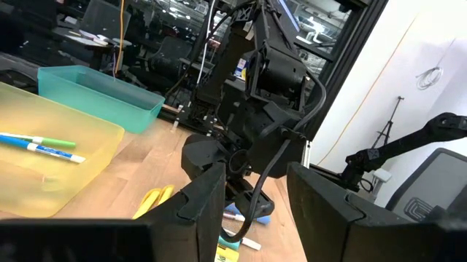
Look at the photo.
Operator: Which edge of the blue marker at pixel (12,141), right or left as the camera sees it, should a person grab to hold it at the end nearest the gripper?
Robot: right
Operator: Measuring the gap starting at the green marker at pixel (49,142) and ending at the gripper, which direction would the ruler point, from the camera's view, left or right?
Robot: right
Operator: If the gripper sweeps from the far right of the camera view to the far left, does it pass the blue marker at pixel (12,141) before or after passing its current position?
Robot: after
